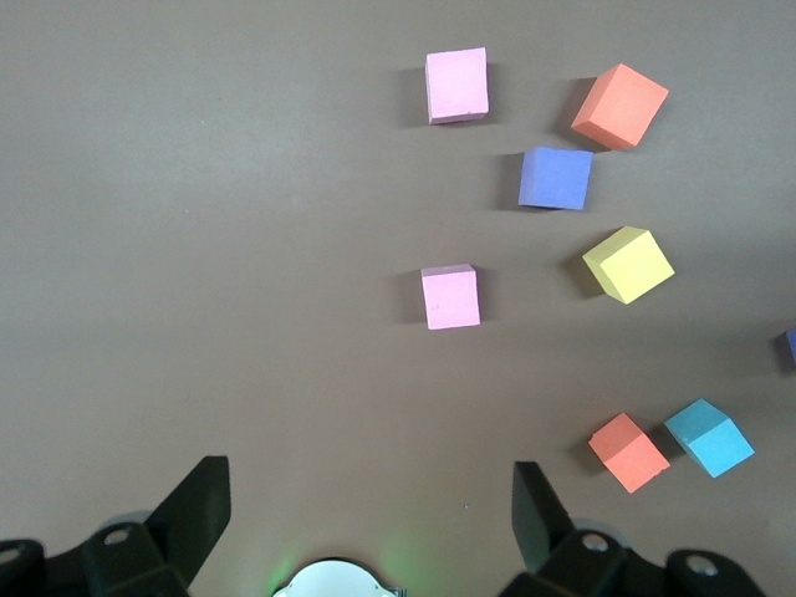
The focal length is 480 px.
| measured depth of the orange block at 623,447 | 59.5 cm |
| the light blue block at 709,435 range from camera | 58.7 cm |
| width of the light blue block at 709,435 in scene | 6.5 cm |
